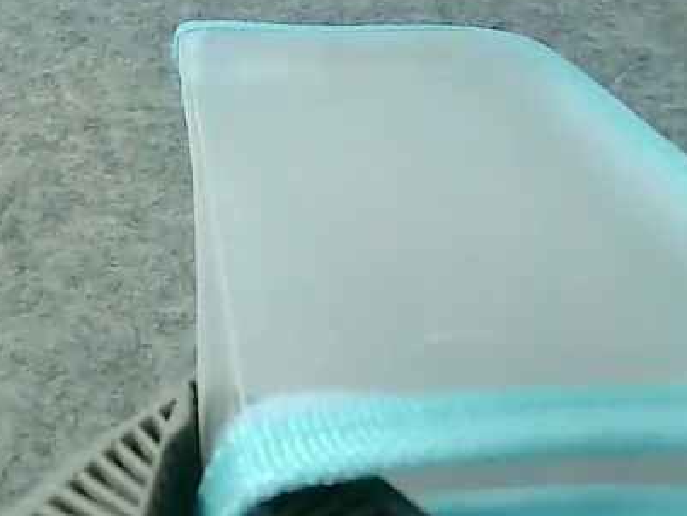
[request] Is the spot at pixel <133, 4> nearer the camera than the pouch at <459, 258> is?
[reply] No.
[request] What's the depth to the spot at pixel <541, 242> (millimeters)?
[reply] Around 233 millimeters.
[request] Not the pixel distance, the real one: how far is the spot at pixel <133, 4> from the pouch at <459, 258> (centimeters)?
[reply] Around 19.6 centimeters.
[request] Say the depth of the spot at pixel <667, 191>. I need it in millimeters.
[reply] Around 247 millimeters.
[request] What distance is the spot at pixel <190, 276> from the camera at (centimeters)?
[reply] Around 24.3 centimeters.
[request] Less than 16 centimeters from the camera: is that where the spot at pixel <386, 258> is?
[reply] No.
